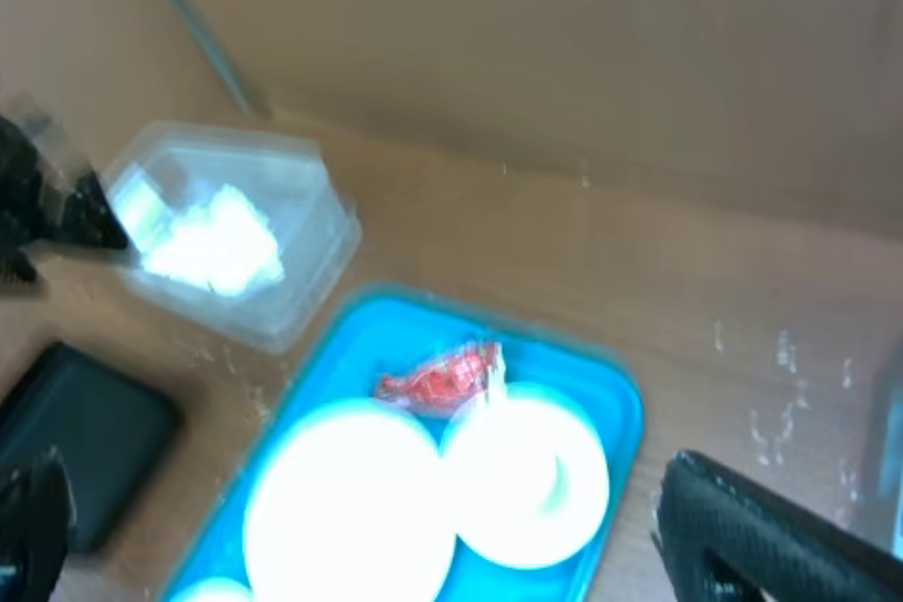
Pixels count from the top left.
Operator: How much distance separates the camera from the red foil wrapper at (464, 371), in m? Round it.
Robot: 0.52
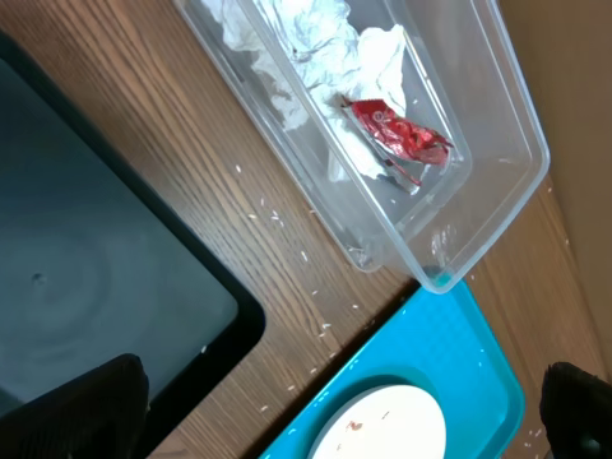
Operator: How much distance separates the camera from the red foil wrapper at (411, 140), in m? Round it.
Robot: 0.39
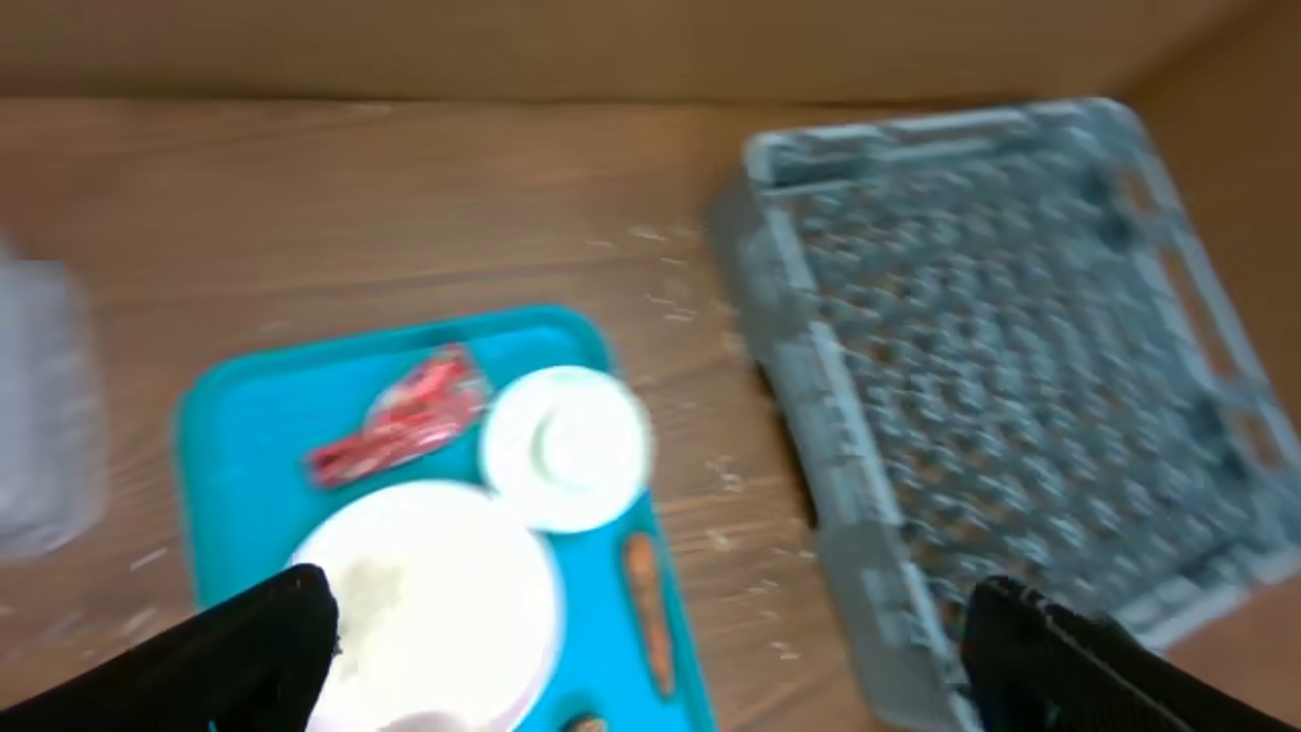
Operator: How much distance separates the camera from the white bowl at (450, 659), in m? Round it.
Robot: 0.45
